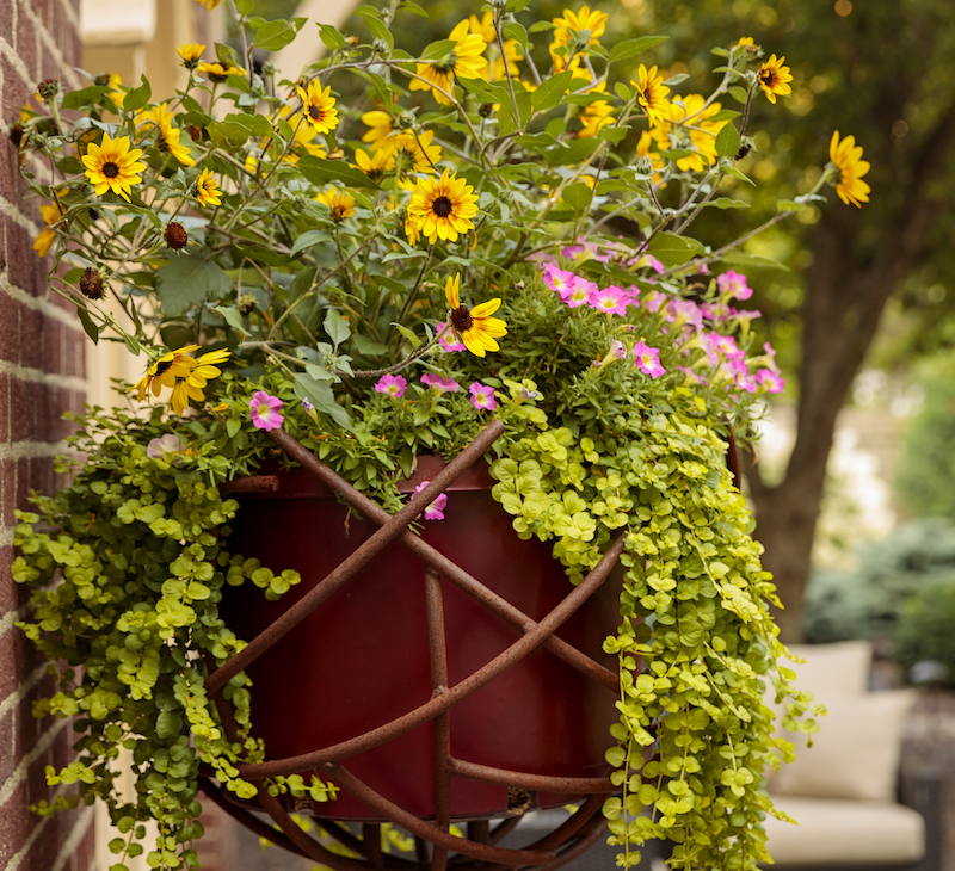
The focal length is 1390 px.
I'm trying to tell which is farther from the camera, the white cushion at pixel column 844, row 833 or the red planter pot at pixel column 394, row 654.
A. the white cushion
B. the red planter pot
A
